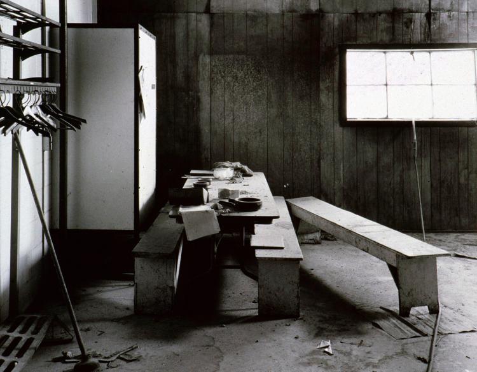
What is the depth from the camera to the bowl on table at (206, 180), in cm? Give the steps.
Edge pixels: (198, 179), (211, 182)
True size across the view: about 11.7 cm
Size in the image = sqrt((211 - 198)^2 + (182 - 179)^2) = 13 px
Focal length: about 470 px
Depth = focal length * true size / size in the image = 470 * 11.7 / 13 = 423.0 cm
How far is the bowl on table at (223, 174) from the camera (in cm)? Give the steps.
Edge pixels: (213, 173), (234, 173)
True size across the view: about 18.5 cm
Size in the image = 234 - 213 = 21 px
Depth = focal length * true size / size in the image = 470 * 18.5 / 21 = 414.0 cm
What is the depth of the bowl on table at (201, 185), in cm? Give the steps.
Edge pixels: (193, 183), (209, 185)
True size across the view: about 11.6 cm
Size in the image = sqrt((209 - 193)^2 + (185 - 183)^2) = 16 px
Depth = focal length * true size / size in the image = 470 * 11.6 / 16 = 340.8 cm
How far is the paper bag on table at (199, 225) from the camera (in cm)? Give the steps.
Edge pixels: (183, 224), (216, 215)
True size across the view: about 20.2 cm
Size in the image = sqrt((216 - 183)^2 + (224 - 215)^2) = 34 px
Depth = focal length * true size / size in the image = 470 * 20.2 / 34 = 279.2 cm
